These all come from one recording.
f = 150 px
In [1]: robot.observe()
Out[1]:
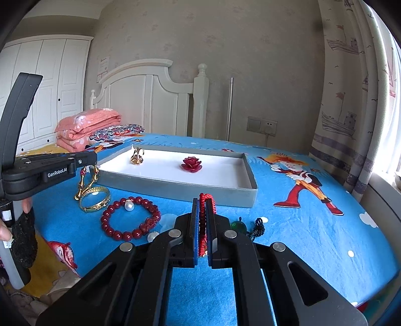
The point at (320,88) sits 600 mm from the camera.
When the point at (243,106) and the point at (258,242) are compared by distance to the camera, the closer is the point at (258,242).
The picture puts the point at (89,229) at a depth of 144 mm.
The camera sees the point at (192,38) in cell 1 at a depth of 821 mm.
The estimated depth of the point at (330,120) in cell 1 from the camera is 429 mm.
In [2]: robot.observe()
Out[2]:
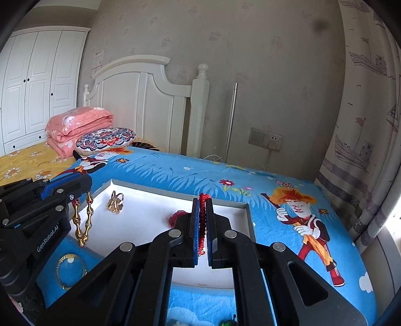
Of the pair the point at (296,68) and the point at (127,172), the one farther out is the point at (296,68).
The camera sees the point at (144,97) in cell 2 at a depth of 939 mm.
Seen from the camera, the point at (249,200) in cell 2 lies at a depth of 348 mm.
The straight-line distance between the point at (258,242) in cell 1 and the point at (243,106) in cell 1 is 841 mm.
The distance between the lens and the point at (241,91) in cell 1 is 824 mm.
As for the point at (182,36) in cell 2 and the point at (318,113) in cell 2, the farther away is the point at (182,36) in cell 2.
